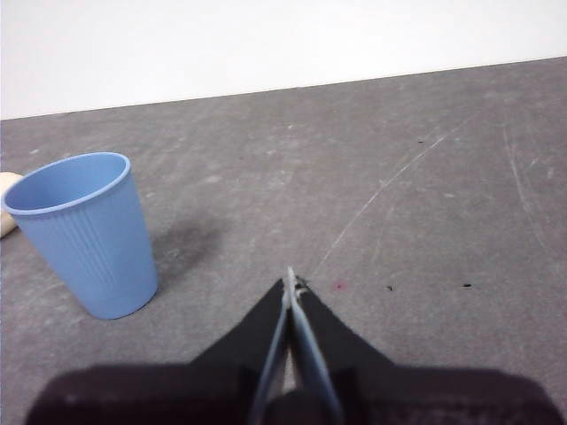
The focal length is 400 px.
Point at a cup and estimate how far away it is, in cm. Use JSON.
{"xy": [75, 205], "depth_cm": 24.1}
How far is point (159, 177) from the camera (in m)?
0.49
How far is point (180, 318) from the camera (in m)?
0.29
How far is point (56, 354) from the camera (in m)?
0.28
